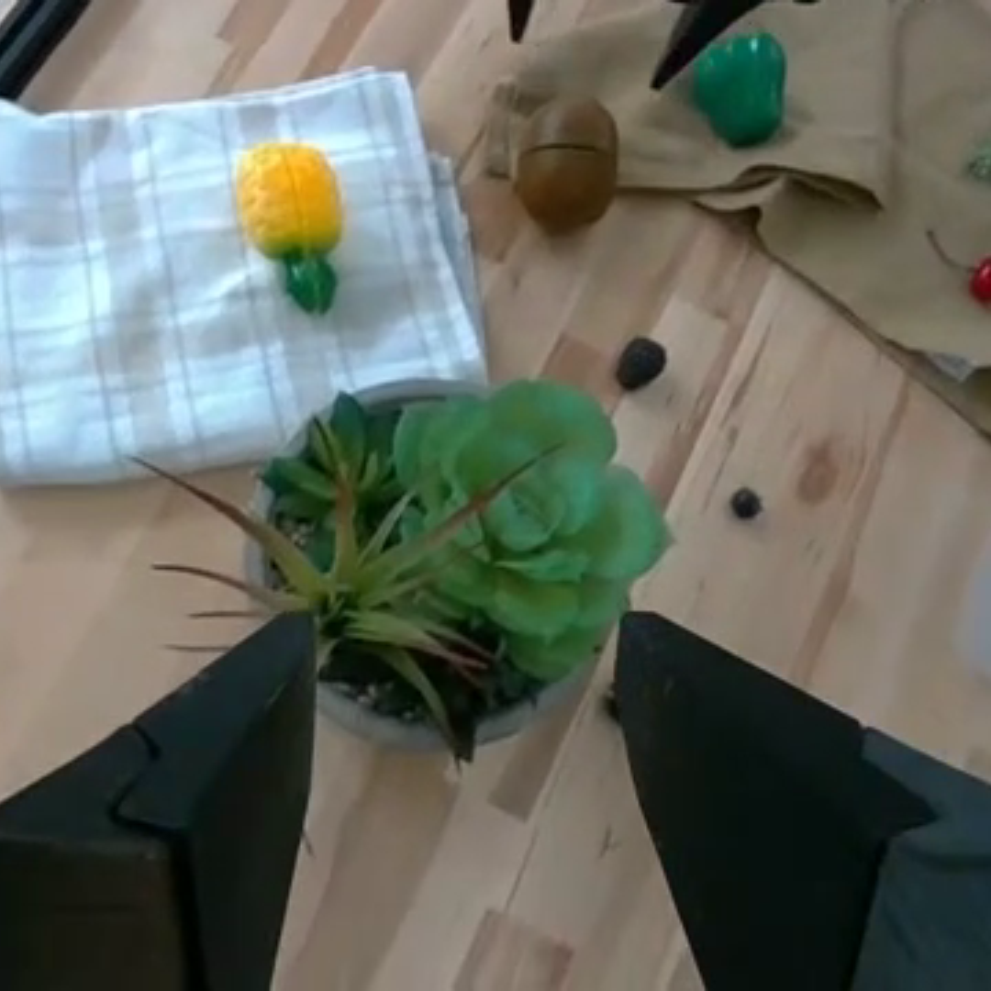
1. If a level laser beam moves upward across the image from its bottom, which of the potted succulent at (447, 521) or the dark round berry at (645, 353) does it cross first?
The potted succulent
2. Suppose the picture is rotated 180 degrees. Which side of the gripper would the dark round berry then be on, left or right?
Left
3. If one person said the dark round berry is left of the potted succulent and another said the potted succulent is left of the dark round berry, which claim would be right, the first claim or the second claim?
The second claim
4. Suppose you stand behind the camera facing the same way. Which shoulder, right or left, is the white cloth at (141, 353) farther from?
Right
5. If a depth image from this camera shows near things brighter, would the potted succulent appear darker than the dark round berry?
No
